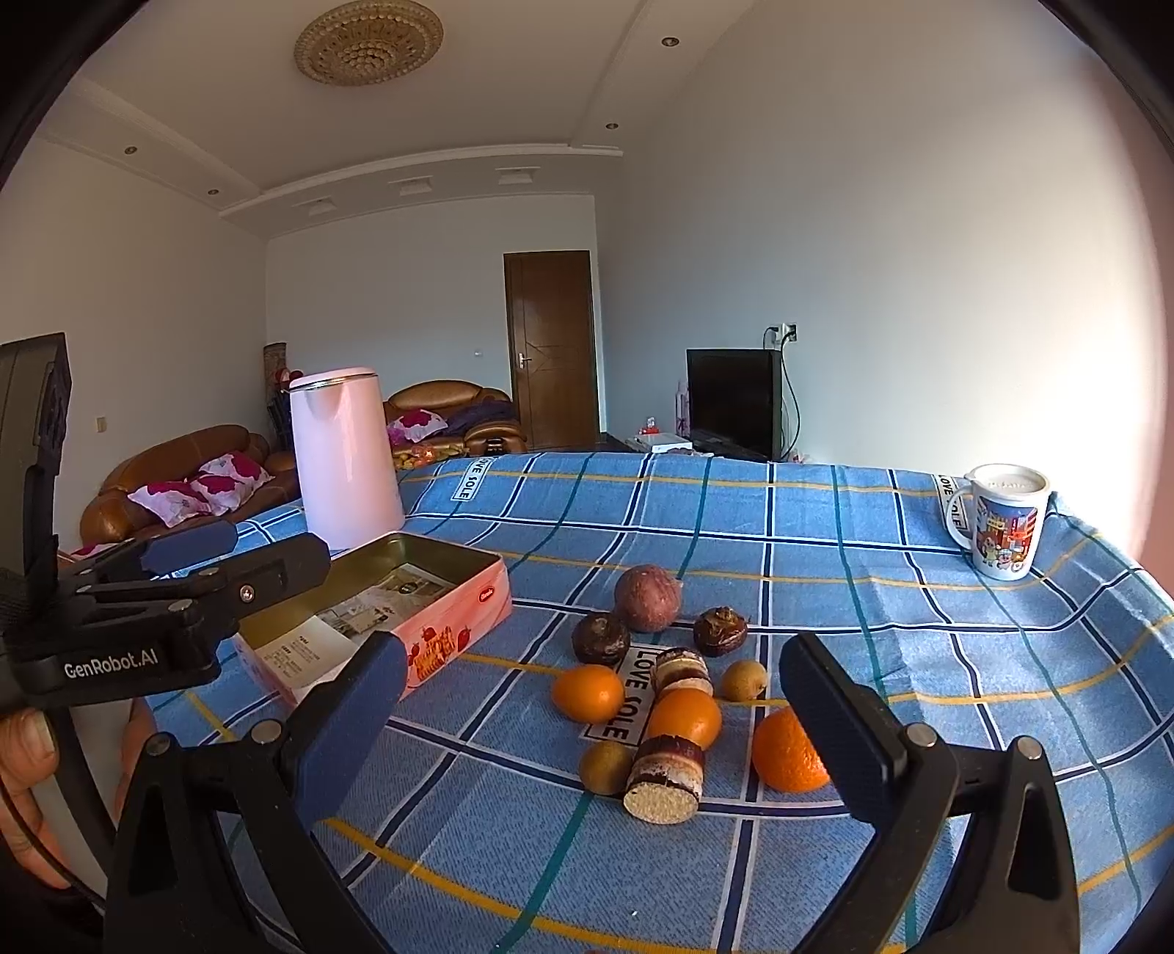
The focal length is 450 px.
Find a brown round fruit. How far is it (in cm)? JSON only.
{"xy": [646, 591], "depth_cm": 30.2}
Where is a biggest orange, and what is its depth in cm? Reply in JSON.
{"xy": [784, 756], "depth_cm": 16.6}
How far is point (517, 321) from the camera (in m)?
4.224
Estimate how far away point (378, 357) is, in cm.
389.3
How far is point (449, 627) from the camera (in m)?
0.291
